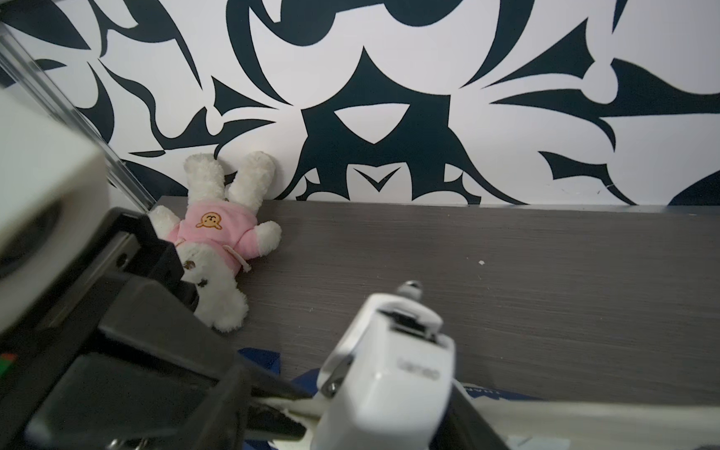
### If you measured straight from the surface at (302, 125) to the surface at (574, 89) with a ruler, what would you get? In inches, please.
14.9in

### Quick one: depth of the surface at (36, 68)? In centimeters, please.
46.0cm

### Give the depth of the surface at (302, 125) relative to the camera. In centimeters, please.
46.4cm

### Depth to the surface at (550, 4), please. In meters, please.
0.310m

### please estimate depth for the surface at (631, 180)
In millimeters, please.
429mm

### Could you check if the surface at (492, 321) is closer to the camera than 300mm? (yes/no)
no

